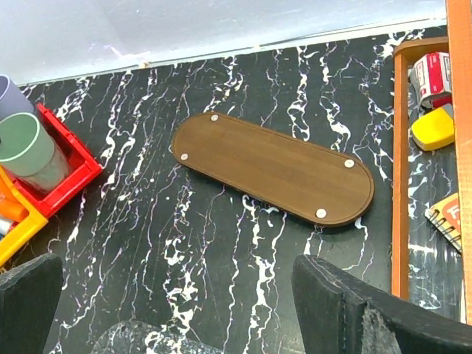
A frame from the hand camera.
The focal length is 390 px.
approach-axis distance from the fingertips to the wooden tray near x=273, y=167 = 30.0 cm
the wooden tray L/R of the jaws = Right
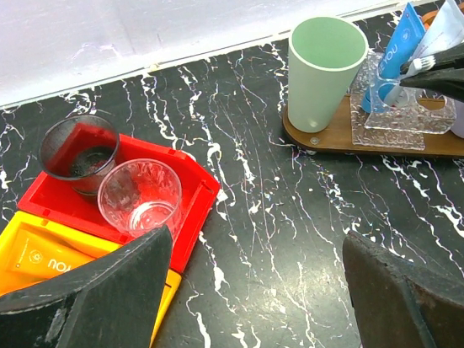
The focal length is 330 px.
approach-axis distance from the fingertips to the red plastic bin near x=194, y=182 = 19.2 cm
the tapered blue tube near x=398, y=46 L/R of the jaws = Right
